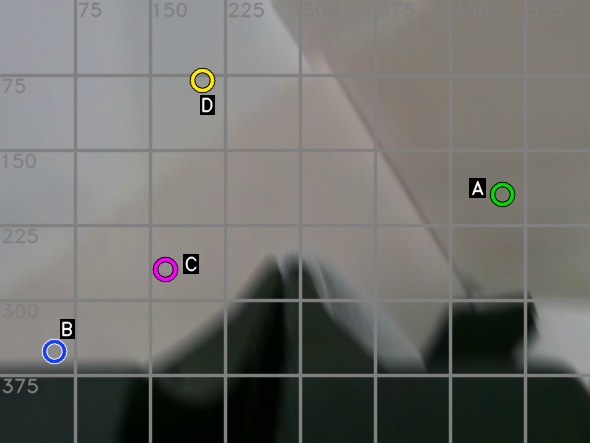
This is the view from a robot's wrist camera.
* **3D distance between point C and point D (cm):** 30
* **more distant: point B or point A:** point A
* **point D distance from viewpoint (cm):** 82
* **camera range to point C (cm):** 78
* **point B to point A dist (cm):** 71
